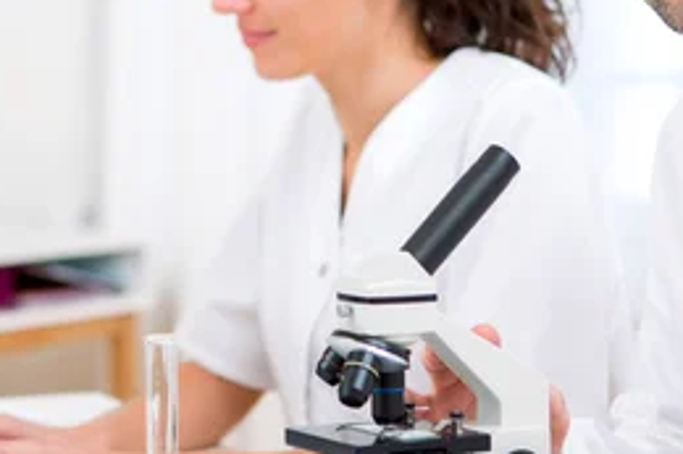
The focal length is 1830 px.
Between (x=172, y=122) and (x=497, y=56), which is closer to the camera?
(x=497, y=56)

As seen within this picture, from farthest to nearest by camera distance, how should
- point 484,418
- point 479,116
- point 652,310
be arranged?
point 479,116
point 652,310
point 484,418

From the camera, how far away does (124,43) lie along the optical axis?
356 cm

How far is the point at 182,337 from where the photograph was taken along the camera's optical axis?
2120 millimetres

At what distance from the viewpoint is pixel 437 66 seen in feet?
6.70

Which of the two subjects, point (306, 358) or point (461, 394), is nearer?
point (461, 394)

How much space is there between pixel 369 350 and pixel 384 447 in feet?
0.19

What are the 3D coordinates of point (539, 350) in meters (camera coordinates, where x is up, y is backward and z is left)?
(-0.12, -1.75, -0.19)

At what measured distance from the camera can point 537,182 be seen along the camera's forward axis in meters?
1.79

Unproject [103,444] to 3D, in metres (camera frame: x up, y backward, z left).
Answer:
(-0.21, -1.80, 0.23)

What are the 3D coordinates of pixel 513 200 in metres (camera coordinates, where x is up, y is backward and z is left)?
(0.03, -1.77, -0.16)

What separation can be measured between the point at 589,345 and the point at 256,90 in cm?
167

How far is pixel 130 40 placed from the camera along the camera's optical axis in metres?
3.56

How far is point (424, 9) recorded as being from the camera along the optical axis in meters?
2.08

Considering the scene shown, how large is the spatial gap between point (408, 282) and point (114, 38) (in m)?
2.53

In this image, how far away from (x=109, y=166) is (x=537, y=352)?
6.62ft

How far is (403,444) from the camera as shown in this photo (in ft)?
3.69

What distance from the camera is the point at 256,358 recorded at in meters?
2.08

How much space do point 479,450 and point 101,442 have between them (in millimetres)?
708

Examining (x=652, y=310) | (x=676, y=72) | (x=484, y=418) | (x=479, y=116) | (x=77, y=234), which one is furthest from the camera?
(x=77, y=234)

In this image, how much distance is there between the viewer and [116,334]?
333cm

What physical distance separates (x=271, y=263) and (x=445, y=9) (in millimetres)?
351
